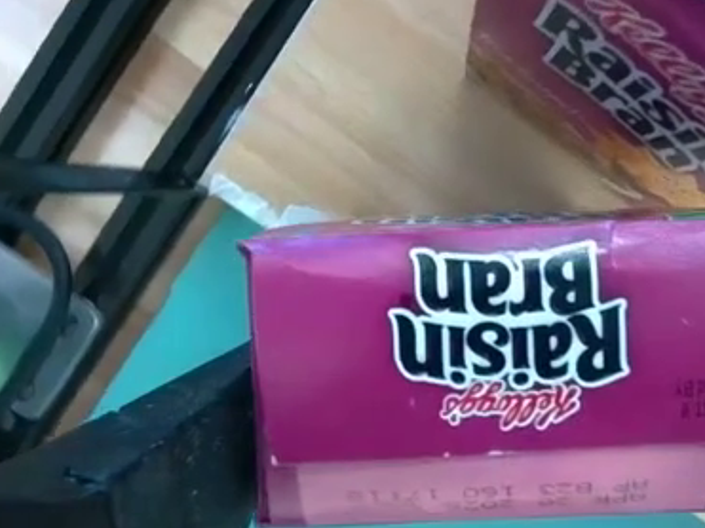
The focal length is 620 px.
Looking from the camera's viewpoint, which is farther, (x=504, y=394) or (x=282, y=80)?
(x=282, y=80)

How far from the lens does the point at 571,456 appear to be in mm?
76

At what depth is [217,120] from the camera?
0.768ft

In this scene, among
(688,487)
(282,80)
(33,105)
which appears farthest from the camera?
(33,105)

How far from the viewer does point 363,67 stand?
0.198 m

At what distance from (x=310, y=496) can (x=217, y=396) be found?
0.018 m

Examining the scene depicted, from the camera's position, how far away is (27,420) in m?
0.259

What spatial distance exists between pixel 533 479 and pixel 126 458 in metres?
0.048

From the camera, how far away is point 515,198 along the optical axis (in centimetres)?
19.6

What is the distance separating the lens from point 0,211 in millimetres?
250

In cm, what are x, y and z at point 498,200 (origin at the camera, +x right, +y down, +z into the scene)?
(4.8, -2.1, 19.7)

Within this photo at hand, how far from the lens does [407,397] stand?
78 mm

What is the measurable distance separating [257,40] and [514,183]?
0.108m

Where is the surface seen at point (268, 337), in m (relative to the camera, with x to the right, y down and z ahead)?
(-0.010, 0.009, 0.081)

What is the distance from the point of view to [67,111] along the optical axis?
0.249 m

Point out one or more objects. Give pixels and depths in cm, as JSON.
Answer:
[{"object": "pink box", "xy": [508, 367], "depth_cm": 7.6}]

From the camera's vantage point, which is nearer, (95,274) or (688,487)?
(688,487)

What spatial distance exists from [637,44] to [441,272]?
0.048m
